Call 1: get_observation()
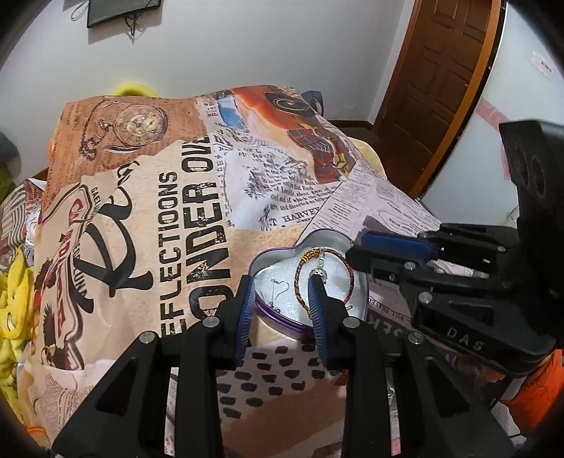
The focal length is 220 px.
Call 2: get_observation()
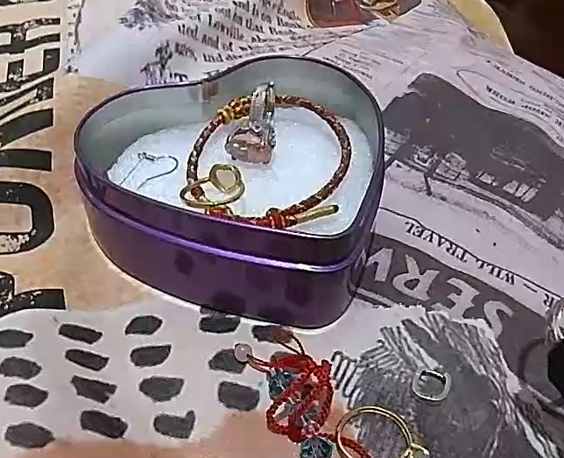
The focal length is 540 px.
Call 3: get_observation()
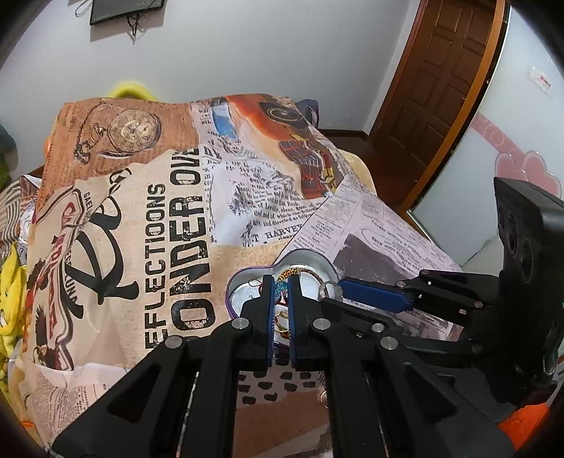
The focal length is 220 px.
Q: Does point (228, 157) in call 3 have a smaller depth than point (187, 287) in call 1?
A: no
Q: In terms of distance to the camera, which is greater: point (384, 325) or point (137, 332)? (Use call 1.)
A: point (384, 325)
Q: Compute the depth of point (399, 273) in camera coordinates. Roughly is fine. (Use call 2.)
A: roughly 167 millimeters
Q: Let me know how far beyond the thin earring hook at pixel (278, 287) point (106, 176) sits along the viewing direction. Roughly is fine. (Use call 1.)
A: roughly 101 millimeters
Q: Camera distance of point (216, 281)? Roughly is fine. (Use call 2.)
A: roughly 147 millimeters
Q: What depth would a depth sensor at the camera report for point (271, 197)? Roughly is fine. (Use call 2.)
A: roughly 161 millimeters
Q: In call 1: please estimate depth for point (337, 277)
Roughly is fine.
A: roughly 179 millimeters
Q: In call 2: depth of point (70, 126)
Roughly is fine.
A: roughly 195 millimeters
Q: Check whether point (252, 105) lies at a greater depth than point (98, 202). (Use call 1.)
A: yes
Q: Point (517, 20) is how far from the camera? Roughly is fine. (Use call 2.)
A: roughly 1927 millimeters
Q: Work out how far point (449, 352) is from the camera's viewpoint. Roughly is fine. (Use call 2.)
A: roughly 146 millimeters
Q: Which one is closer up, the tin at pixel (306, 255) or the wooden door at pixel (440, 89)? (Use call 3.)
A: the tin
